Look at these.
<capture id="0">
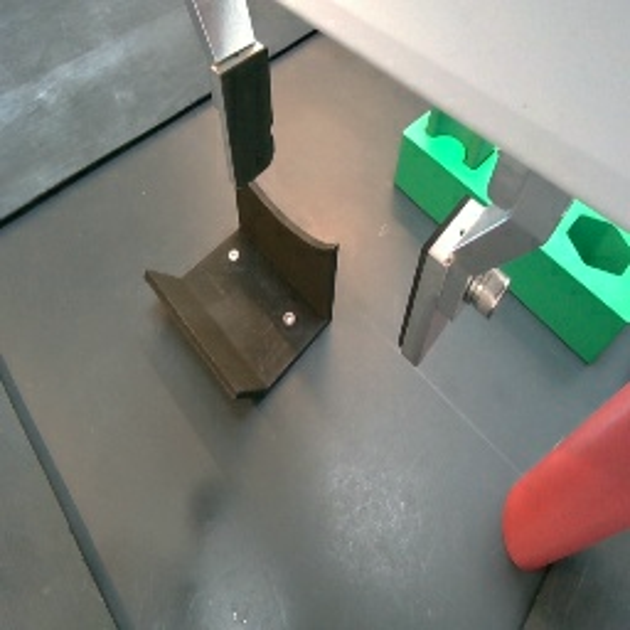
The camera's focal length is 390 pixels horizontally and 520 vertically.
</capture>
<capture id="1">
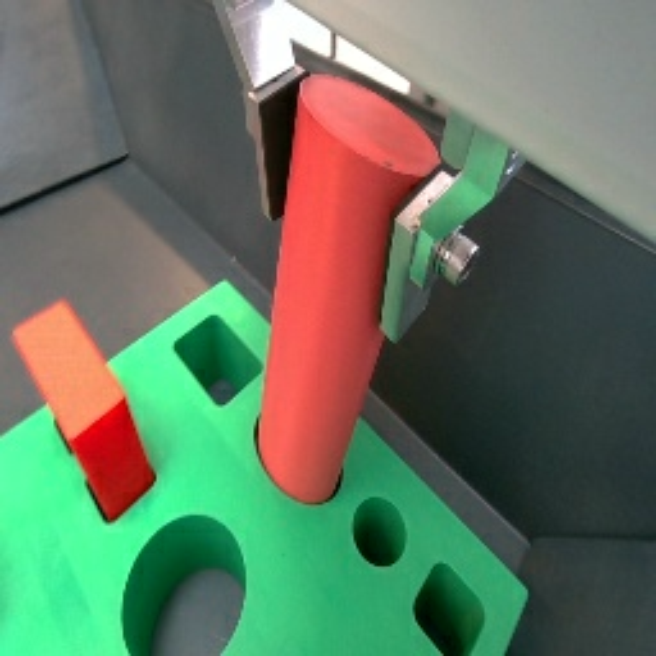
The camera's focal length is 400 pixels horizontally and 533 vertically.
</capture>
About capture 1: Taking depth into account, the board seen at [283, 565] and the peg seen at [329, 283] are 10.9 cm apart.
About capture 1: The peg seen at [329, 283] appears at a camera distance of 13.9 cm.
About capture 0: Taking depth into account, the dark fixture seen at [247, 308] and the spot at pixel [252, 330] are 1.9 cm apart.
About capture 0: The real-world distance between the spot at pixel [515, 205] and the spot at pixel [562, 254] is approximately 27.9 cm.
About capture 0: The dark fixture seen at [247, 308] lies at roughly 33.9 cm from the camera.
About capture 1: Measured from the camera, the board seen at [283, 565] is 18.7 cm away.
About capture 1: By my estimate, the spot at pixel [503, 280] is 22.6 cm from the camera.
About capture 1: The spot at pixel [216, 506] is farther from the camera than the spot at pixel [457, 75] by 12.7 cm.
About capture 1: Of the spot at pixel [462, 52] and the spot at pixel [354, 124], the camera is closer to the spot at pixel [462, 52].
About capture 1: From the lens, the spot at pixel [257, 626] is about 17.2 cm away.
